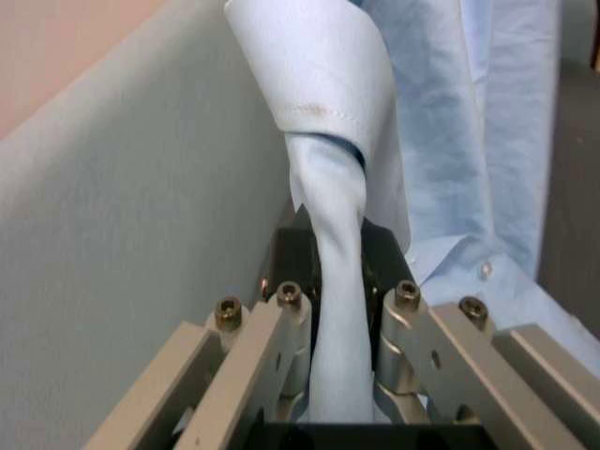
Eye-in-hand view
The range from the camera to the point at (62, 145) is 360 mm.
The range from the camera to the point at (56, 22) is 406 mm.
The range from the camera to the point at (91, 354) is 372 mm.
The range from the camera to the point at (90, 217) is 373 mm.
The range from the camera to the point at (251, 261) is 597 mm.
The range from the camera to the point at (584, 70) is 567 mm.
